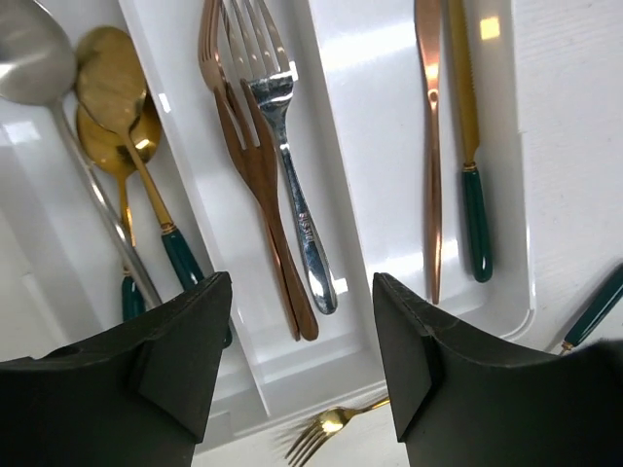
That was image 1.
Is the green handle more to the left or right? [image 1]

Right

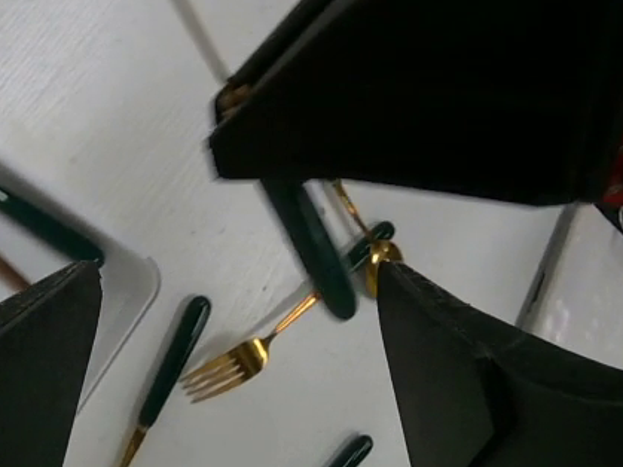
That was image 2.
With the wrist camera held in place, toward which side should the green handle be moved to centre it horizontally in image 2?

Right

